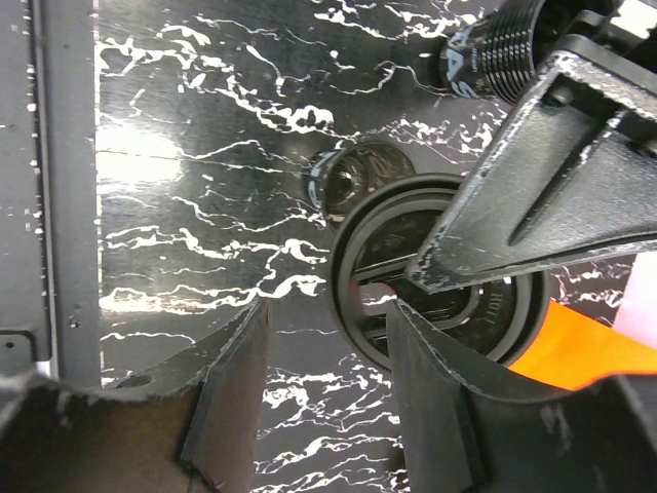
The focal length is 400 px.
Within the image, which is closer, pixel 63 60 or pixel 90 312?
pixel 63 60

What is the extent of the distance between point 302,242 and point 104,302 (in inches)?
7.73

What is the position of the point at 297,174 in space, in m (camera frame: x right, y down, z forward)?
(-0.035, -0.075, 0.396)

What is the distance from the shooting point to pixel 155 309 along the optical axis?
0.39 meters

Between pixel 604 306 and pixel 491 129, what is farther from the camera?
pixel 604 306

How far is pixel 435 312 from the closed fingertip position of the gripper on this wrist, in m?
0.04

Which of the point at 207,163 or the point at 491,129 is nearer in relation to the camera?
the point at 207,163

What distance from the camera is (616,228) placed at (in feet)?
0.41

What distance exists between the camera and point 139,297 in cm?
38.2

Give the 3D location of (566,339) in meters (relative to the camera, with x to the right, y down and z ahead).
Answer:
(0.242, 0.092, 0.413)

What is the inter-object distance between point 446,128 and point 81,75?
0.34 metres

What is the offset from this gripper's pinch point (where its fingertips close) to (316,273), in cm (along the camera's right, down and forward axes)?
(-1.5, 0.5, 28.4)

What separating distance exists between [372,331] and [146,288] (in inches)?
11.70

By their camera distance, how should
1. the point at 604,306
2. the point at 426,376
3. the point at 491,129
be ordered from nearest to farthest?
the point at 426,376, the point at 491,129, the point at 604,306

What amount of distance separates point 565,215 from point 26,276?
1.329ft

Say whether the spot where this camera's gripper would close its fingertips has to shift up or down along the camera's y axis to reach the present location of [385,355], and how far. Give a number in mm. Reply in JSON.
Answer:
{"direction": "down", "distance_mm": 22}

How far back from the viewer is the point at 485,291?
15.0 cm

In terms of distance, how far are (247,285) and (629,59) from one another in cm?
35.4

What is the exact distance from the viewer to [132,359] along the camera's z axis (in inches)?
15.69

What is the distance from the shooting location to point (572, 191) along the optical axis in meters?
0.12

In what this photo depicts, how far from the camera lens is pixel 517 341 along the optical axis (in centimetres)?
15.0

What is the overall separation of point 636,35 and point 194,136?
0.33 m

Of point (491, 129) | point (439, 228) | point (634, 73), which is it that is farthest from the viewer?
point (491, 129)

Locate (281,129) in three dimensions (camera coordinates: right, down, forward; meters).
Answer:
(-0.048, -0.114, 0.379)

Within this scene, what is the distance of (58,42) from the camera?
308 millimetres

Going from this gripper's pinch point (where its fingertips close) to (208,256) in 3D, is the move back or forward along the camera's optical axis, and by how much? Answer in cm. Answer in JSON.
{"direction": "forward", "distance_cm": 24.3}

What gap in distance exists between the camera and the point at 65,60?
31.3 centimetres
